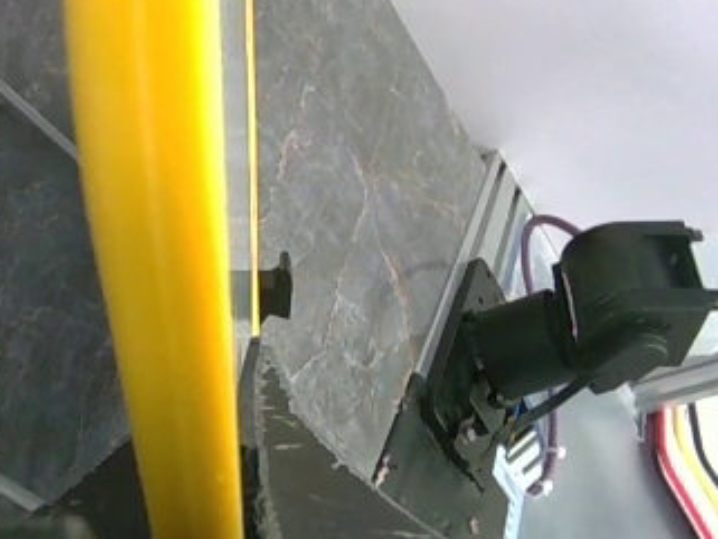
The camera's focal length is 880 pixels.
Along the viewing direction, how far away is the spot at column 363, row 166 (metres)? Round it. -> 0.59
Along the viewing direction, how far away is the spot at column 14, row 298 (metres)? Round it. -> 0.29
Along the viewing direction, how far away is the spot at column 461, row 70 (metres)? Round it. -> 0.82
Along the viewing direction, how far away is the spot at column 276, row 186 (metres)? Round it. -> 0.48
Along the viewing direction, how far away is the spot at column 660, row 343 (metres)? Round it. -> 0.52
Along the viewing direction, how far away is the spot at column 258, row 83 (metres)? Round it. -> 0.51
